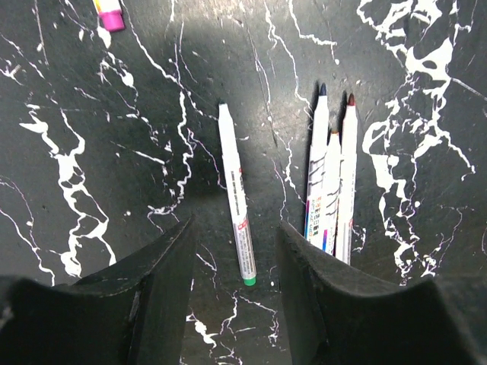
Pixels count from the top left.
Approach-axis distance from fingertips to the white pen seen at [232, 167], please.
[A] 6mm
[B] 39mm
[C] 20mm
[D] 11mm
[B] 39mm
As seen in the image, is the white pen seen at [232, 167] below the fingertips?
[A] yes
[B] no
[B] no
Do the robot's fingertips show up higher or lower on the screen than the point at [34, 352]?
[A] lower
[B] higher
[B] higher
